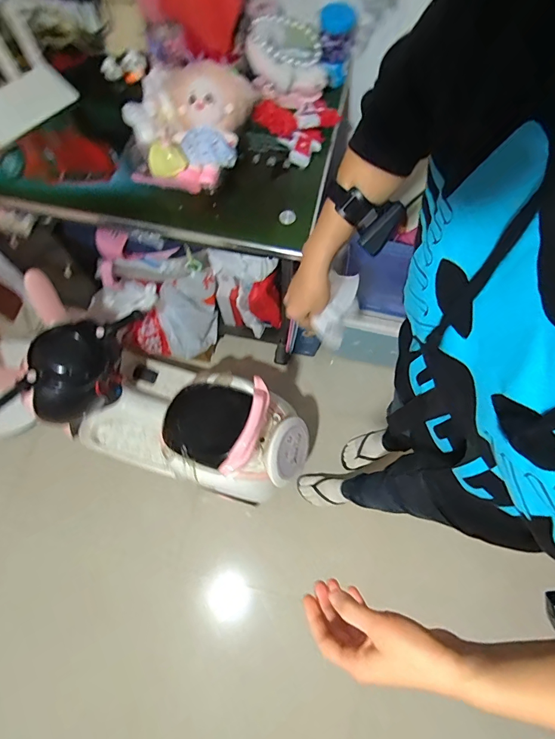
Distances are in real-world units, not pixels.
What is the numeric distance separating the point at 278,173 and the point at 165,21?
377 millimetres

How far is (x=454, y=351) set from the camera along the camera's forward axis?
0.925 feet

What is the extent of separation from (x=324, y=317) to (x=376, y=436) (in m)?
0.742

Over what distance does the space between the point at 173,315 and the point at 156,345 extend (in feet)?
0.364

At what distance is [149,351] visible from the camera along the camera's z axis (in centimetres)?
120.7

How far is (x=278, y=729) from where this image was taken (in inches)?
53.39

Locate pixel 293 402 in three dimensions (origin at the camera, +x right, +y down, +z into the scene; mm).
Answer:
(57, 116, 1370)

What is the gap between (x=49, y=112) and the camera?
87.3 cm

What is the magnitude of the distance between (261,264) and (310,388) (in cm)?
56.3

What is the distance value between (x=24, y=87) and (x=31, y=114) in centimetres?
4.8

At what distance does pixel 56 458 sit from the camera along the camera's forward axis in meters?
1.279

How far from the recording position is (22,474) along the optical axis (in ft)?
4.071

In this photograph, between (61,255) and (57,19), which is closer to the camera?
(57,19)

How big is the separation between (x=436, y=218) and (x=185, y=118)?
658 mm

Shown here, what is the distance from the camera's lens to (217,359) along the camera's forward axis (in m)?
1.419

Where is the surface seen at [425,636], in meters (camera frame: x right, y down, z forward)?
(0.126, 0.228, 0.335)

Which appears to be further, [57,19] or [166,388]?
[166,388]

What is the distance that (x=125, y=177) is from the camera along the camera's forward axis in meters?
0.767

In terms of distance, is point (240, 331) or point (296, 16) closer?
point (296, 16)

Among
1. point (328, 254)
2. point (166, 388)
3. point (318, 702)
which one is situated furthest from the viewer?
point (318, 702)

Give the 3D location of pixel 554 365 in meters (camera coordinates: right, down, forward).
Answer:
(0.145, -0.002, 0.205)

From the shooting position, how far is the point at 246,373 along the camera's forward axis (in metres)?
1.383

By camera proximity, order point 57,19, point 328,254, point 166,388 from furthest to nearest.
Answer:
1. point 166,388
2. point 57,19
3. point 328,254
